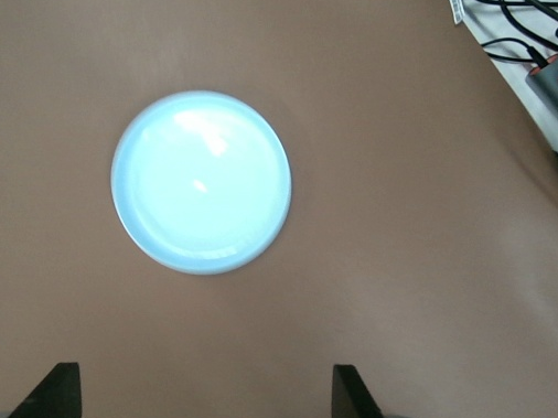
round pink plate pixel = no round pink plate in view
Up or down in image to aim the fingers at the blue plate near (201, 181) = up
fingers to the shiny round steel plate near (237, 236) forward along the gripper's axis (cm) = not in view
